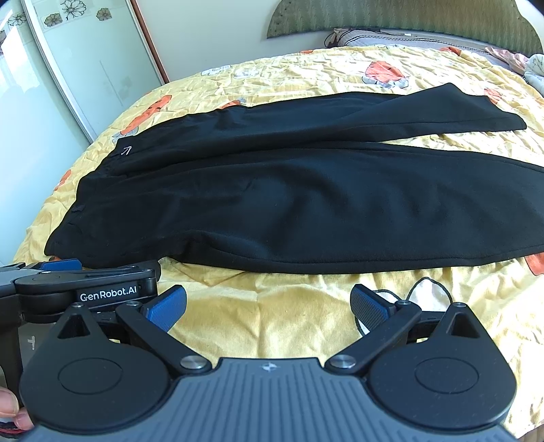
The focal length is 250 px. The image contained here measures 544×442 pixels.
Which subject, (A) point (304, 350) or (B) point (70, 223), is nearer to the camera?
(A) point (304, 350)

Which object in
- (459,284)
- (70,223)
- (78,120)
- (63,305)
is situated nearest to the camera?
(63,305)

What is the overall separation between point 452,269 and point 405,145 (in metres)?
0.170

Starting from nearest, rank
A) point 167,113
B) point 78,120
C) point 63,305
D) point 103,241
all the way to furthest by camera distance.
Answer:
point 63,305
point 103,241
point 167,113
point 78,120

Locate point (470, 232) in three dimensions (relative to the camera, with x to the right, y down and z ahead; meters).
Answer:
(0.177, 0.004, 0.173)

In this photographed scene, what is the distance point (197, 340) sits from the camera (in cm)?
17.4

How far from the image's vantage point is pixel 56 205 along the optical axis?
1.245 ft

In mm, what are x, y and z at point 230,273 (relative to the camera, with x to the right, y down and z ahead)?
(-33, 37, 208)

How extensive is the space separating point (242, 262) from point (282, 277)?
0.115 feet

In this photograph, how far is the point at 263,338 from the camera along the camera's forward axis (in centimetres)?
16.6

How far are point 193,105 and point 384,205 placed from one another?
1.578 feet

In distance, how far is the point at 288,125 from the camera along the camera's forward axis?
0.336 meters

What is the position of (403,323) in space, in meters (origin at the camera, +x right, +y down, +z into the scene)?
(0.045, 0.032, 0.072)

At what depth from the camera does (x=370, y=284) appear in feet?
0.577

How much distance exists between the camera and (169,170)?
1.105ft

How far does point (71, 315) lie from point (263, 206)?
20.0 cm

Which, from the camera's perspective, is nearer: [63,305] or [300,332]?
[63,305]

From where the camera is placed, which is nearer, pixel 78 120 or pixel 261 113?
pixel 261 113

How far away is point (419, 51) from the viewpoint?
548 millimetres

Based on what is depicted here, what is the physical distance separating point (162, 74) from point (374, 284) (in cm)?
179.6

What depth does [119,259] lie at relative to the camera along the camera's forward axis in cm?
23.4

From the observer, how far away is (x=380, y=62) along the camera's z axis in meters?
0.498

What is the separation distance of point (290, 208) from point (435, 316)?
0.574 ft
